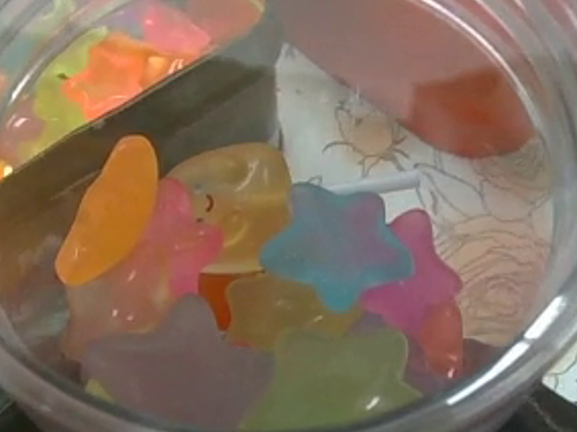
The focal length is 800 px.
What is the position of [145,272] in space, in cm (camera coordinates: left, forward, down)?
(1.9, 10.5, 0.7)

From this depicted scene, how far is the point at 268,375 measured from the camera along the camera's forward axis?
93 mm

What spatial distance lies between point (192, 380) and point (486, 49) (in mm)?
49

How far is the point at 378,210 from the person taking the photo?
4.47 inches

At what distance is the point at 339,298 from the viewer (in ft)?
0.356

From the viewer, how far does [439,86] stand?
0.314ft

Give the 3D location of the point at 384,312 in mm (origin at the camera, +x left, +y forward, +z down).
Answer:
(-13, 108, 13)

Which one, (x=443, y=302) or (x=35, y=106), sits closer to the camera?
(x=35, y=106)

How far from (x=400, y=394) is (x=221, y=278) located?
0.105 feet

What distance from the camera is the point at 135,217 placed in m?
0.107

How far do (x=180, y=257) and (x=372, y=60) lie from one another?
3.7cm

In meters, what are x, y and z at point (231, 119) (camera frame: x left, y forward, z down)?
(0.008, 0.114, -0.014)

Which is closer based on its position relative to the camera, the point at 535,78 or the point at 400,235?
the point at 535,78

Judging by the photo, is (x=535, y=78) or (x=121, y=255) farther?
(x=121, y=255)

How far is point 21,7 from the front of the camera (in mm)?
80

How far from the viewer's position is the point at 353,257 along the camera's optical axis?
0.366 ft

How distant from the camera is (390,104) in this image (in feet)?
0.340

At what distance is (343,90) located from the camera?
0.345 feet

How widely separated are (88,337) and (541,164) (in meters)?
0.055

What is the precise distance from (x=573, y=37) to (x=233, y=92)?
50 millimetres
